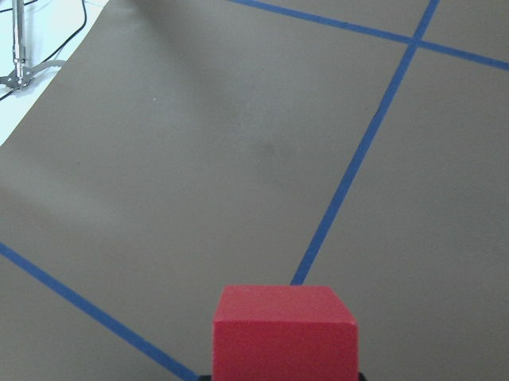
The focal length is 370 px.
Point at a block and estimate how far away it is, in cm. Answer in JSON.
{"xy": [278, 332], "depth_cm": 9.7}
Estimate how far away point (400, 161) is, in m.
0.354
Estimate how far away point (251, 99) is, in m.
0.411
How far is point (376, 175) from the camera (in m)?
0.354
